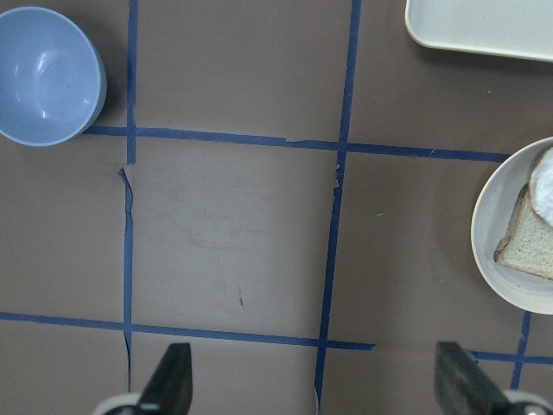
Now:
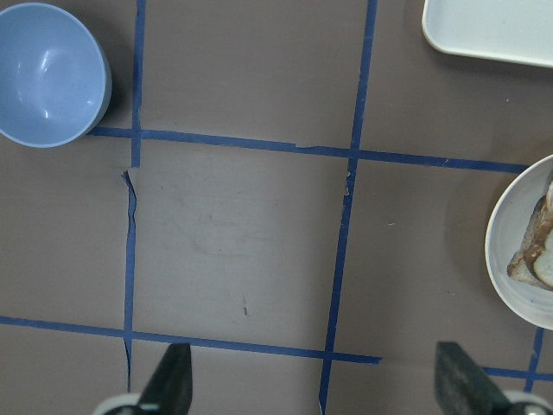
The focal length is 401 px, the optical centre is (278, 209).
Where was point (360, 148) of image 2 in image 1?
[348, 141]
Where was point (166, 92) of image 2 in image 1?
[159, 90]
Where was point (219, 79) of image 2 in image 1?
[211, 77]
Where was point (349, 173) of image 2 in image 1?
[338, 165]
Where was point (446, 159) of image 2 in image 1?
[432, 150]
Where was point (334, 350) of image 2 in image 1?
[328, 338]
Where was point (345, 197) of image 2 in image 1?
[335, 189]
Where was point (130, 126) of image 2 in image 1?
[125, 124]
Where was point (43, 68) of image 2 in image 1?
[40, 70]
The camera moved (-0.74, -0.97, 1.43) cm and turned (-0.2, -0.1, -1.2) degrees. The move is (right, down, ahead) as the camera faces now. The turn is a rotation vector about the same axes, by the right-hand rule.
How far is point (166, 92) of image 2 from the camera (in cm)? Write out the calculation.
Same point in image 1: (159, 90)
Lens distortion: small
Corrected for the turn = (159, 90) rotated by (0.2, 0.1, 1.2) degrees = (162, 86)
Disparity in y = 86 - 92 = -6 px, too small to triangulate
Estimated depth ~ 43.1 cm
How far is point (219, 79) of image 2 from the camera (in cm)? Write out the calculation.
Same point in image 1: (211, 77)
Lens distortion: small
Corrected for the turn = (211, 77) rotated by (0.2, 0.1, 1.2) degrees = (214, 74)
Disparity in x = 214 - 219 = -5 px, too small to triangulate
Estimated depth ~ 42.8 cm
